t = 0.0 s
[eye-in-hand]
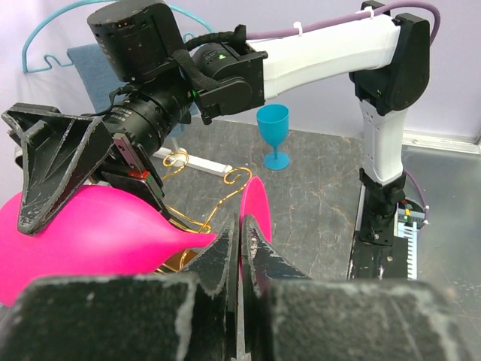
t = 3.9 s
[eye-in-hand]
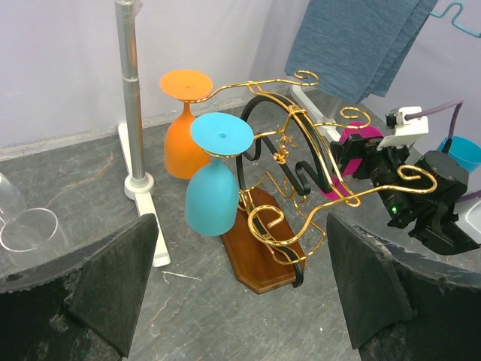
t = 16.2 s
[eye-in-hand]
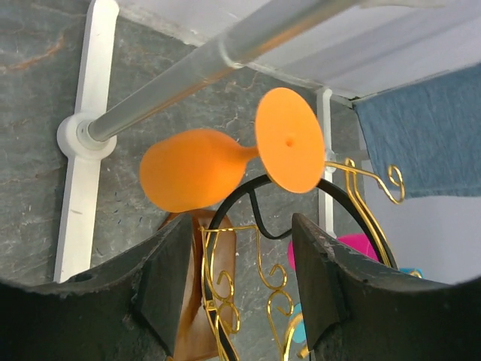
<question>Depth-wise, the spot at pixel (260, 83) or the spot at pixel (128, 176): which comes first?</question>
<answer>Of the two, the spot at pixel (260, 83) and the spot at pixel (128, 176), the one nearest the camera is the spot at pixel (128, 176).</answer>
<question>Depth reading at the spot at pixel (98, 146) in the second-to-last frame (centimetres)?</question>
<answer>The camera is separated from the spot at pixel (98, 146) in the second-to-last frame by 66.6 cm.</answer>
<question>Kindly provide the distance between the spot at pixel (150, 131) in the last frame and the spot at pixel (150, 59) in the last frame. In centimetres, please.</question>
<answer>Measured in 3D, the distance from the spot at pixel (150, 131) in the last frame to the spot at pixel (150, 59) in the last frame is 11.0 cm.</answer>
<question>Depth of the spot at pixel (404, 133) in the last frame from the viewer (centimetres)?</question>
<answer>The camera's distance to the spot at pixel (404, 133) in the last frame comes out to 47.3 cm.</answer>
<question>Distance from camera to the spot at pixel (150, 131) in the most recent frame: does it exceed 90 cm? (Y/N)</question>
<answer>N.</answer>
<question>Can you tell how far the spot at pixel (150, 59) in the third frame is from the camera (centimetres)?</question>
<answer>From the lens, the spot at pixel (150, 59) in the third frame is about 42.6 cm away.</answer>
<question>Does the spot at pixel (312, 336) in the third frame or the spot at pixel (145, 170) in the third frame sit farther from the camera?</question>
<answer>Comparing the spot at pixel (145, 170) in the third frame and the spot at pixel (312, 336) in the third frame, the more distant object is the spot at pixel (145, 170) in the third frame.</answer>
